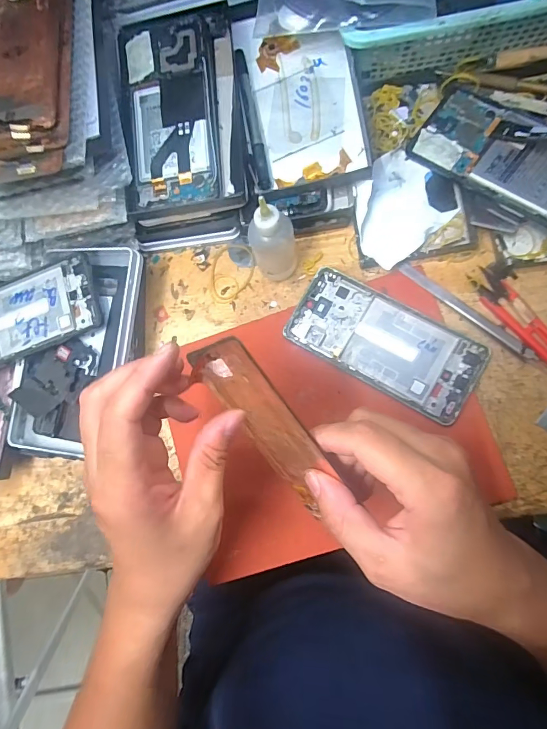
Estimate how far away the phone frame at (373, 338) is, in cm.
34.3
